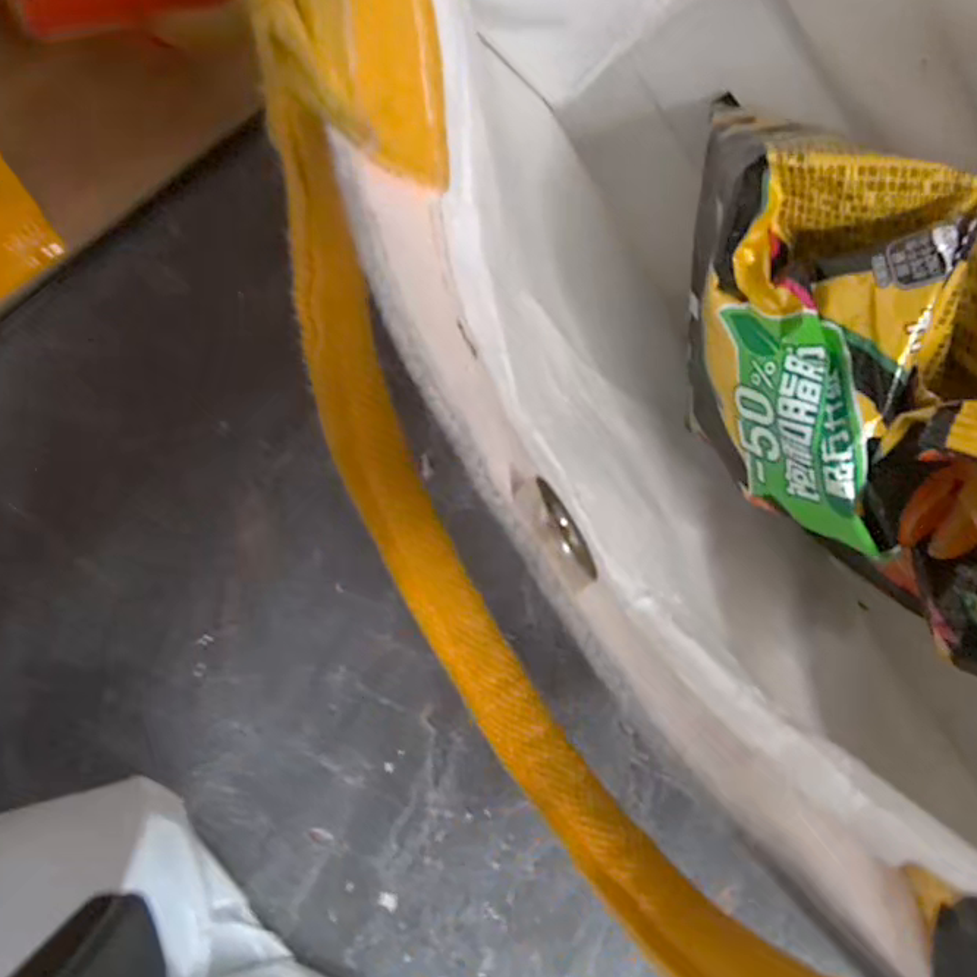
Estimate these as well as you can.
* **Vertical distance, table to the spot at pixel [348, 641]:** 0.0cm
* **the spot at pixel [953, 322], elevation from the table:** 10.8cm
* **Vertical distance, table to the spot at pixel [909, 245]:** 11.2cm
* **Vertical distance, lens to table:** 29.6cm
